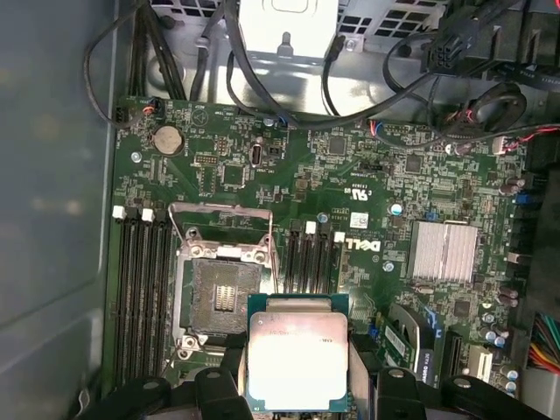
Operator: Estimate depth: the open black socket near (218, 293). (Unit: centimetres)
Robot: 26.2 centimetres, roughly.
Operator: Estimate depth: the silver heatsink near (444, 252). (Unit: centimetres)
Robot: 25.3 centimetres, roughly.
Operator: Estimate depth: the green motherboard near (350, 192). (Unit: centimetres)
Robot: 26.0 centimetres, roughly.
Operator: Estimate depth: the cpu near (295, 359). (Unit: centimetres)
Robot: 14.4 centimetres, roughly.
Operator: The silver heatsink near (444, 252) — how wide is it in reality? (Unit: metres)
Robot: Maybe 0.047 metres.
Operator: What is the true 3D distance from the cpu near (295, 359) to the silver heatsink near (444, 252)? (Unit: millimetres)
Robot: 161 millimetres or so.
